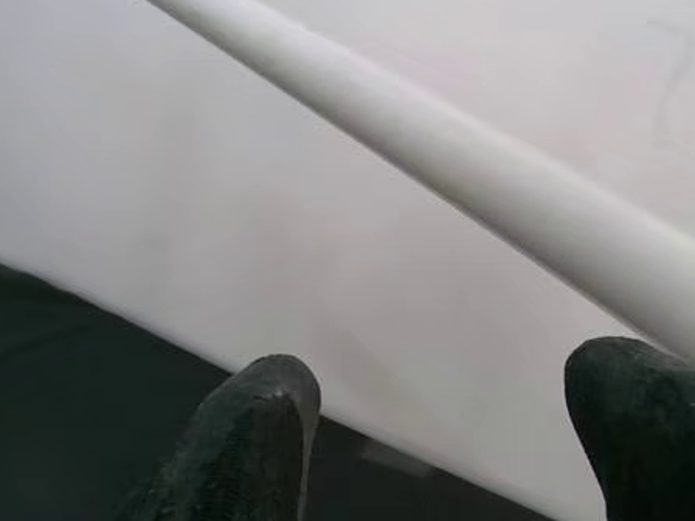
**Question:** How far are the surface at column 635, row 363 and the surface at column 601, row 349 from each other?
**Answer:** 0.4 inches

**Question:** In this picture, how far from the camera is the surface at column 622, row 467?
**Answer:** 2.9 inches

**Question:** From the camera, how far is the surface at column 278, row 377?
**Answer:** 3.4 inches

